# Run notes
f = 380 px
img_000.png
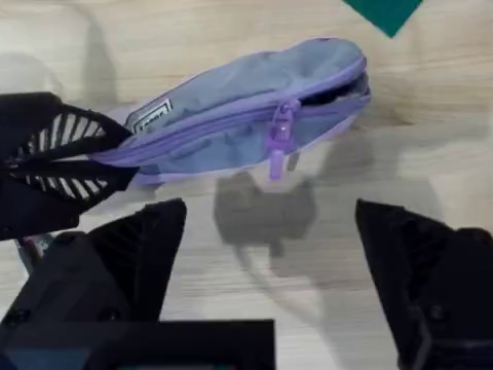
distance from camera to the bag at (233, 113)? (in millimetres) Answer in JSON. {"result_mm": 237}
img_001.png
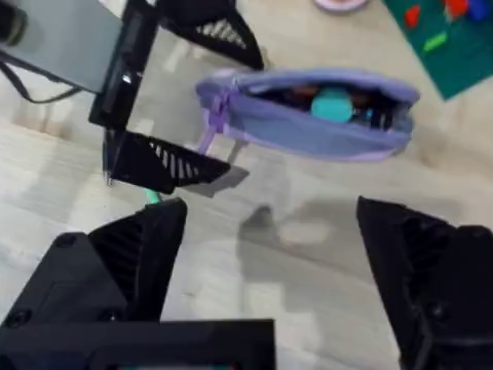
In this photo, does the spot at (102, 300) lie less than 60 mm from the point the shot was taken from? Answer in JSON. {"result": false}
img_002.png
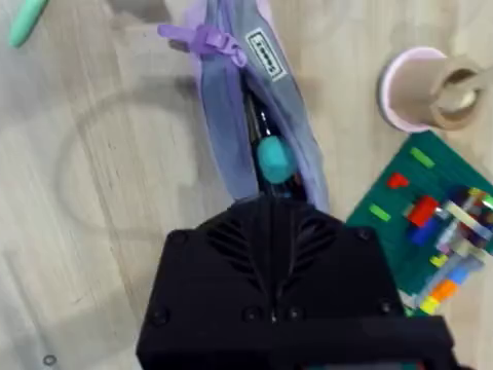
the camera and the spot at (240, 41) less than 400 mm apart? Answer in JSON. {"result": true}
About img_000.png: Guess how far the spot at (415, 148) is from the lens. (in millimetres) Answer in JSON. {"result_mm": 312}
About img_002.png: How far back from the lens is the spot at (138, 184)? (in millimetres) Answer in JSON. {"result_mm": 349}
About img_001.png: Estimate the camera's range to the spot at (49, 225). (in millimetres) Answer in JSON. {"result_mm": 446}
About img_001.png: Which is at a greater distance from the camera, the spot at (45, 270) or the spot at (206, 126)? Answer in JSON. {"result": "spot at (206, 126)"}
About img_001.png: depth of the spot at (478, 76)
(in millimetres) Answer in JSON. {"result_mm": 395}
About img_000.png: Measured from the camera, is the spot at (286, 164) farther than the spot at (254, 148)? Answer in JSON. {"result": true}
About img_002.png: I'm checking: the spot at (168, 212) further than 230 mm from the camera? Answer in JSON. {"result": true}
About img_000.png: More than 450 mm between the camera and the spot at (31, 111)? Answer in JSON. {"result": false}
